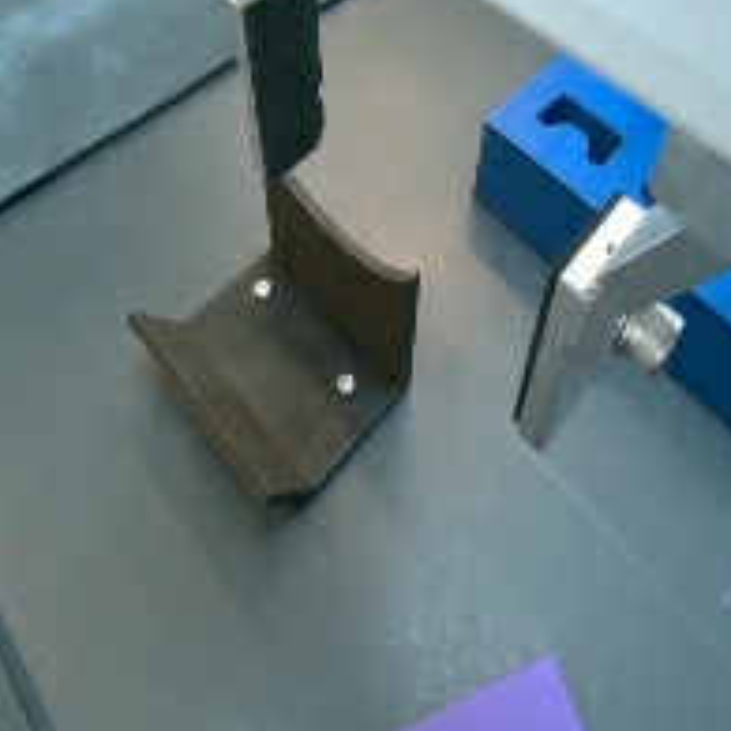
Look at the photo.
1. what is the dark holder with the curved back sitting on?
a grey flat surface
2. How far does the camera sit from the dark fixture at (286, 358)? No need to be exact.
35 cm
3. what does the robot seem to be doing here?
reaching around the dark holder with its gripper
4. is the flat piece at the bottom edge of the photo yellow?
no, the flat piece at the bottom edge is purple.
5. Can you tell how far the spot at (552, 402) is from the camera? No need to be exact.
13 cm
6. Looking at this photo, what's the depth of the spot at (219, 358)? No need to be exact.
35 cm
